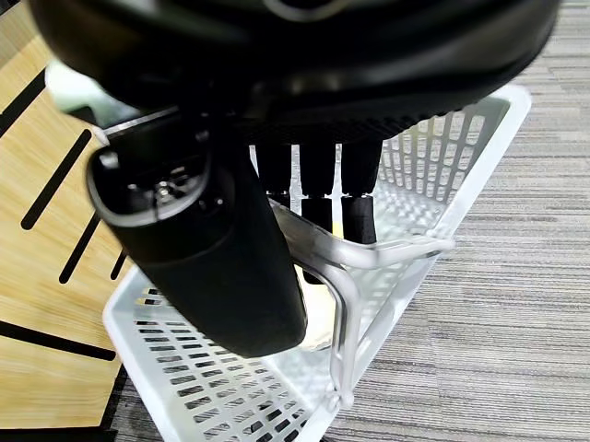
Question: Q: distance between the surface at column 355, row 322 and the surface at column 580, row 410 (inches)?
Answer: Around 25.7 inches, point to point.

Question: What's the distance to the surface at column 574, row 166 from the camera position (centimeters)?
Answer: 74.7 centimeters.

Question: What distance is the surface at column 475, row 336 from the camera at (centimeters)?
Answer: The camera is 55.7 centimeters from the surface at column 475, row 336.

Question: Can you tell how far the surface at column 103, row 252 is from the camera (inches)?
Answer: Close to 20.0 inches.

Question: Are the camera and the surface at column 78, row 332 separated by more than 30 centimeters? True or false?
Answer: true

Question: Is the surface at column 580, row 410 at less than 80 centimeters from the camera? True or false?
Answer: true

